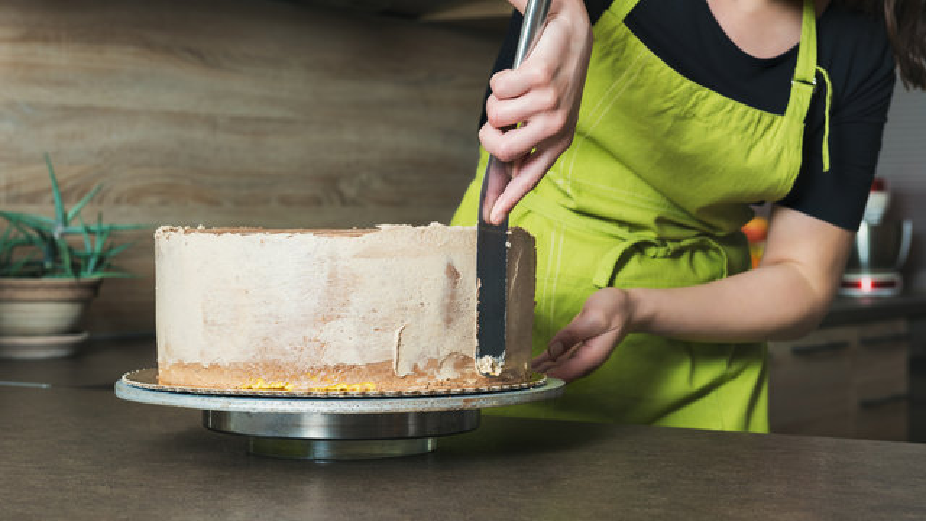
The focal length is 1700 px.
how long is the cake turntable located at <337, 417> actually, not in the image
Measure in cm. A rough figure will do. 30
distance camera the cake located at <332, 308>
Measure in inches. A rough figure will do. 45
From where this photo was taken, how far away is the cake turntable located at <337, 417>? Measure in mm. 1160
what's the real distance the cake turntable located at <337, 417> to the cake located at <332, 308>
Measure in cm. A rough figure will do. 8
